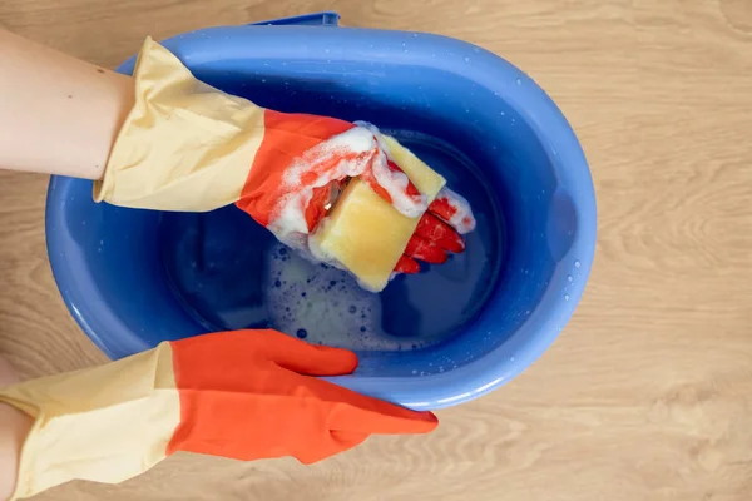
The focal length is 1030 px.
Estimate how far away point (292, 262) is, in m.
0.861
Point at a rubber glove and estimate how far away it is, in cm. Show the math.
Pixel: (263, 163)
Opposite edges: (124, 125), (474, 223)
Size in pixels = √((474 − 124)² + (223 − 125)²) = 363 px
True size ≈ 25.8 cm
Distance = focal length × true size / size in pixels = 1030 × 25.8 / 363 = 73.2 cm
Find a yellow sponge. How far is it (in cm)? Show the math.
Pixel: (374, 223)
Opposite edges: (344, 266), (419, 159)
Size in pixels = √((419 − 344)² + (266 − 159)²) = 131 px
True size ≈ 10.0 cm
Distance = focal length × true size / size in pixels = 1030 × 10.0 / 131 = 78.6 cm
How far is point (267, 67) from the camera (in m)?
0.739
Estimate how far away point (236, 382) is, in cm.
68.3
